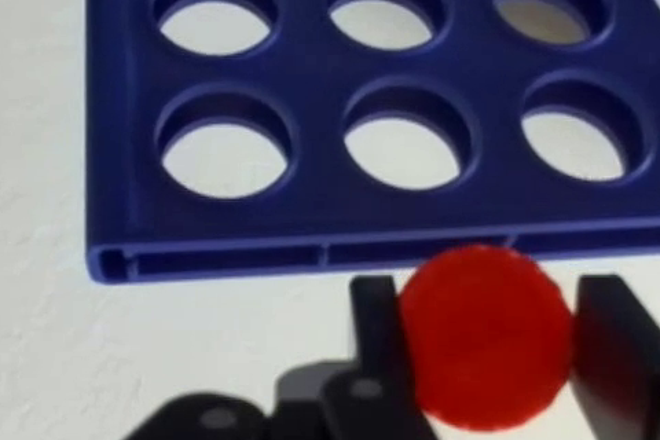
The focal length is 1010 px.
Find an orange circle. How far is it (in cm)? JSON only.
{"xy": [487, 349], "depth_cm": 16.1}
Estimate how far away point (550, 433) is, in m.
0.430
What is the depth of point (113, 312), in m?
0.305
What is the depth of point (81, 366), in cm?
29.1
